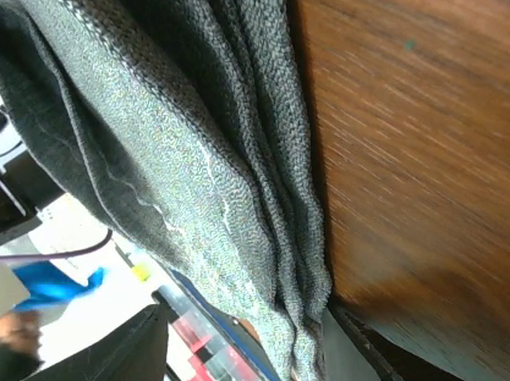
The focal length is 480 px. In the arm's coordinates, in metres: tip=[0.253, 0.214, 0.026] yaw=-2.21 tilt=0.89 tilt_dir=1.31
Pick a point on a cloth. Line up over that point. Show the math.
Cloth: at (143, 68)
Spot straight below the gripper: (261, 296)
Offset right in the image ≈ -0.030 m
Offset up in the image ≈ 0.076 m
Image right, in the arm's axes = (cos(yaw), sin(yaw)) = (cos(-2.21), sin(-2.21)) = (-0.597, -0.803)
Image up, in the arm's axes = (-sin(yaw), cos(yaw)) = (0.803, -0.597)
Move = offset right × image right + offset up × image up = -0.030 × (-0.597, -0.803) + 0.076 × (0.803, -0.597) = (0.079, -0.021) m
Goal = tip + move = (0.253, 0.214) + (0.079, -0.021) = (0.332, 0.193) m
Length of the move = √(0.079² + (-0.021)²) = 0.082 m
Lined up to begin with (within 0.02 m)? 0.082 ≥ 0.02, so no
